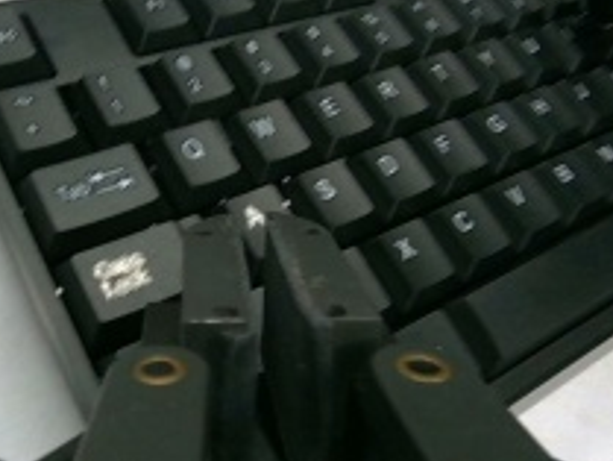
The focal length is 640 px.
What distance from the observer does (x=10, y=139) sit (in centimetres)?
11.7

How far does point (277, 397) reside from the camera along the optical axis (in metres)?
0.094

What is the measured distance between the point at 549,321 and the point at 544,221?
0.025 meters

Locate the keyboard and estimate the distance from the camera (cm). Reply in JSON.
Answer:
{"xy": [397, 148], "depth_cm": 15.3}

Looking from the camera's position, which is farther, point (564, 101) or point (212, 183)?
point (564, 101)

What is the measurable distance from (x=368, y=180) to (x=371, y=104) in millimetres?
23

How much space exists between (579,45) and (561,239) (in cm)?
7.0

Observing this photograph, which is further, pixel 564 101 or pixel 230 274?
pixel 564 101

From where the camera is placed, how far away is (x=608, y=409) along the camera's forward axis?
0.545 ft

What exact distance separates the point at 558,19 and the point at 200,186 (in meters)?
0.144

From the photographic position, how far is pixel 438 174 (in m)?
0.159

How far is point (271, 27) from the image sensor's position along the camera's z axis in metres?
0.159

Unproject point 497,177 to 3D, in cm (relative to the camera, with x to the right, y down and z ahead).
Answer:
(4.7, -1.3, 16.9)

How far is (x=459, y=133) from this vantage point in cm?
16.4

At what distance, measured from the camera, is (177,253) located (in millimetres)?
120

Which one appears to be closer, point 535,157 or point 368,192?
point 368,192

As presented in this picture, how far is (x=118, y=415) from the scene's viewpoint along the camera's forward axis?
0.195ft

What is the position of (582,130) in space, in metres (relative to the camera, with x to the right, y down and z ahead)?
(0.074, -0.027, 0.188)
